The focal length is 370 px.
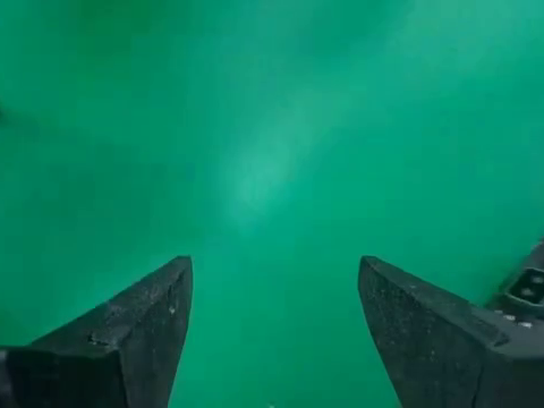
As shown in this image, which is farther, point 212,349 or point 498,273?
point 498,273

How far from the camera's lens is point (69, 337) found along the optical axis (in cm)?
5.8

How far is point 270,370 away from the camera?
1.276 ft

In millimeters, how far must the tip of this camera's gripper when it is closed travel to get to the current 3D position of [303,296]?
295

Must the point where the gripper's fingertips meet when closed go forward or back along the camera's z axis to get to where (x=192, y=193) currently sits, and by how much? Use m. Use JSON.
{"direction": "forward", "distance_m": 0.248}

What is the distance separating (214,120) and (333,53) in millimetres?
143

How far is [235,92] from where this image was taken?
0.363 m

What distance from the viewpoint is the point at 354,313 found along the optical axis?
0.408 meters

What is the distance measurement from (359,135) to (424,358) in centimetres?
34.4

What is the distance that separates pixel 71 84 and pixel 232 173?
17.1cm

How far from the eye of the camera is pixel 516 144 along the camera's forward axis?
0.448 m

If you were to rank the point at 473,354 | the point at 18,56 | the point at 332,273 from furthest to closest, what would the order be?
the point at 332,273, the point at 18,56, the point at 473,354

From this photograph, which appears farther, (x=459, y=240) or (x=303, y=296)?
(x=459, y=240)

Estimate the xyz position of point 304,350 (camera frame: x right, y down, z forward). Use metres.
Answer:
(0.034, 0.158, 0.397)

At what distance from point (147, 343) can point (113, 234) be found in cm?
30.2

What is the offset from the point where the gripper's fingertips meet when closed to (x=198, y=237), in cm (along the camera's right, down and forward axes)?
(-7.5, 1.3, 25.2)

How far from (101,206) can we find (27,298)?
0.364ft

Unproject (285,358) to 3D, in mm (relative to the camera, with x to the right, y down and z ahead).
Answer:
(13, 165, 392)

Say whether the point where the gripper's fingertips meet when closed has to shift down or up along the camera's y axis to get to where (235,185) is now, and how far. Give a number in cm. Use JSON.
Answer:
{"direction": "up", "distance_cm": 3.9}

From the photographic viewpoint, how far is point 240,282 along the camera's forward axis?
375 millimetres

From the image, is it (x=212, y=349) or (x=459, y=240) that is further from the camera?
(x=459, y=240)

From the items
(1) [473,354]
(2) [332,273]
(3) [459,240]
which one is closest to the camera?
(1) [473,354]

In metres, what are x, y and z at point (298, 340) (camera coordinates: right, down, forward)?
(0.028, 0.146, 0.395)

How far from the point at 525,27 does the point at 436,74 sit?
4.99 inches

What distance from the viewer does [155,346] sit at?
2.89 inches

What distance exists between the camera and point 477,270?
443mm

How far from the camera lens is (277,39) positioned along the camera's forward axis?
37.1 cm
